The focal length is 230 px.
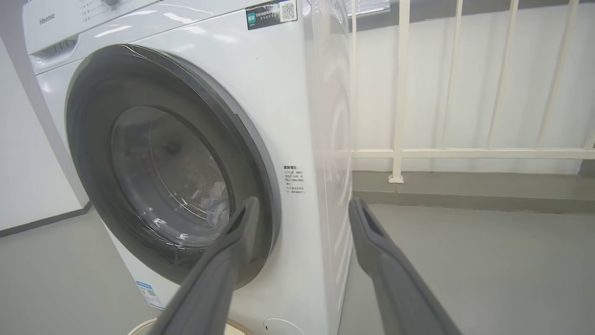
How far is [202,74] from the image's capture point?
316mm

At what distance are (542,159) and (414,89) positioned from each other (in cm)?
67.0

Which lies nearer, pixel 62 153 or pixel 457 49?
pixel 457 49

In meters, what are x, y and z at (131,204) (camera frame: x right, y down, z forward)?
(-0.377, 0.084, 0.509)

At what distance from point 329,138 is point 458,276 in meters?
0.66

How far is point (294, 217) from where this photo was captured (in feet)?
1.23

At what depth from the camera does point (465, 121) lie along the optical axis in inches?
38.41

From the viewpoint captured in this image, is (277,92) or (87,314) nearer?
(277,92)

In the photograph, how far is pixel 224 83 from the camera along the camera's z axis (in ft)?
1.06

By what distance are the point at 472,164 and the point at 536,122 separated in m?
0.29

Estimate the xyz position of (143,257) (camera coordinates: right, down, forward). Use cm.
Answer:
(-35.4, 20.8, 51.4)

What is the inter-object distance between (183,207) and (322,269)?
39.4 centimetres

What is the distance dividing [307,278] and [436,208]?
0.88 metres

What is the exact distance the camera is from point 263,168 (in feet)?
1.09

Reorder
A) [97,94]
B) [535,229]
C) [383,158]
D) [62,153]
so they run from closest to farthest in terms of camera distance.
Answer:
[97,94]
[535,229]
[383,158]
[62,153]

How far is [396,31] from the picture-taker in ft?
3.03

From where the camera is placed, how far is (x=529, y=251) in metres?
0.72

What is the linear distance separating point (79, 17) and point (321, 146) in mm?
481

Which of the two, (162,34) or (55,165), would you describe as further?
(55,165)

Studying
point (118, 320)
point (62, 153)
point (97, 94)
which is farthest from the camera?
point (62, 153)

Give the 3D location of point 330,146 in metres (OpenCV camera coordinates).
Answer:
(0.064, -0.038, 0.418)

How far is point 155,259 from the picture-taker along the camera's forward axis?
0.50 meters

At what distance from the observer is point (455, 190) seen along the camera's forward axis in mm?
1007
